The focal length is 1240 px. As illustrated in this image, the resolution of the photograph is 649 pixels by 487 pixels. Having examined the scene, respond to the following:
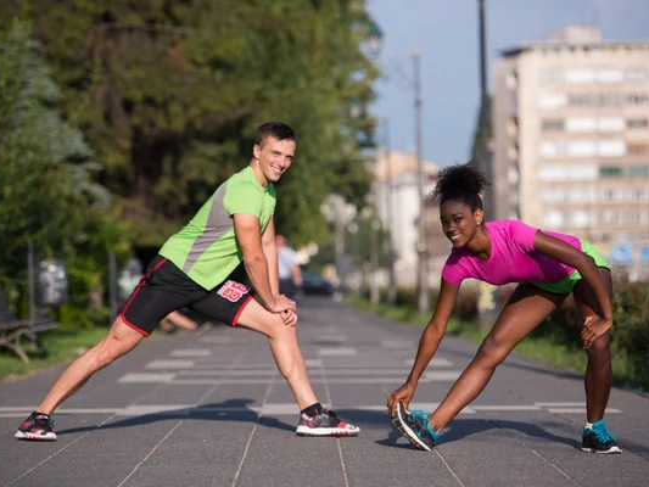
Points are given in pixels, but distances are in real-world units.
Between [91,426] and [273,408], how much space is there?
1749mm

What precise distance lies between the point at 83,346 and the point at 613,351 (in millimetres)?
8532

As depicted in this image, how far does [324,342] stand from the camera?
2186 centimetres

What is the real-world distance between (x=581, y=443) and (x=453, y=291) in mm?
1375

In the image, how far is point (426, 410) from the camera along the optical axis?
977 cm

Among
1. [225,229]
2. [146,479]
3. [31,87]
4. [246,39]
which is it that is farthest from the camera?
[246,39]

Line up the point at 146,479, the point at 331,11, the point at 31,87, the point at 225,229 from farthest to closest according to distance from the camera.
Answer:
the point at 331,11
the point at 31,87
the point at 225,229
the point at 146,479

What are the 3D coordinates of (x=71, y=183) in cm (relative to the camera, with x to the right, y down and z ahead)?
(-477, -113, 2329)

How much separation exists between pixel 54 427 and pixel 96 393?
9.83ft

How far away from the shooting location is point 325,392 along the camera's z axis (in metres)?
11.6

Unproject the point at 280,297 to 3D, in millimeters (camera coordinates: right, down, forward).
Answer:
(-268, 332, 7584)

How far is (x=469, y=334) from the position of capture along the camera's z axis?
2424cm

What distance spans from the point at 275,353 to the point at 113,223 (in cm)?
1950

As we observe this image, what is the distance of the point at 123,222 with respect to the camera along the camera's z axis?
28.0m

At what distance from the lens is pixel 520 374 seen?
13.9 m

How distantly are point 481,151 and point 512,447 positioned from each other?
764 inches

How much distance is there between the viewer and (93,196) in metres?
26.7

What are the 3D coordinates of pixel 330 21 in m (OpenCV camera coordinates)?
(0.19, -6.92, 38.63)

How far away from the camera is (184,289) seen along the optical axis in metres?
7.62

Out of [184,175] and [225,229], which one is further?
[184,175]

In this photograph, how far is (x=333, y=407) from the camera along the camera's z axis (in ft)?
33.3

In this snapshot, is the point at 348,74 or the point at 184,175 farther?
the point at 348,74

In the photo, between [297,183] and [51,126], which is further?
[297,183]
